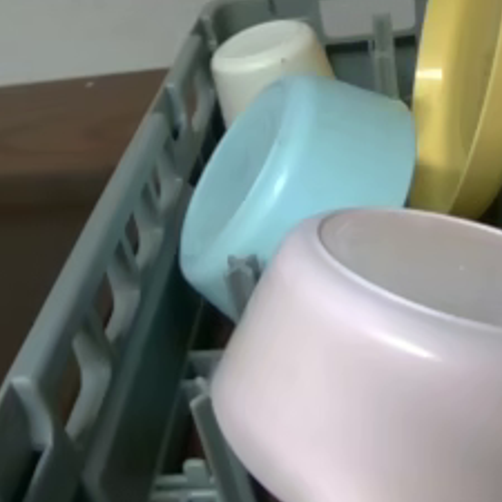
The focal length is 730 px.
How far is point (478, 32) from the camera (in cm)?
37.9
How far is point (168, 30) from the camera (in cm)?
62.9
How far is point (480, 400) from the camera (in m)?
0.150
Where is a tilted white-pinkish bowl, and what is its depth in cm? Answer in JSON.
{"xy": [440, 369], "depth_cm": 15.2}
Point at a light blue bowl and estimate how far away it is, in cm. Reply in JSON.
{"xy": [297, 179], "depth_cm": 25.6}
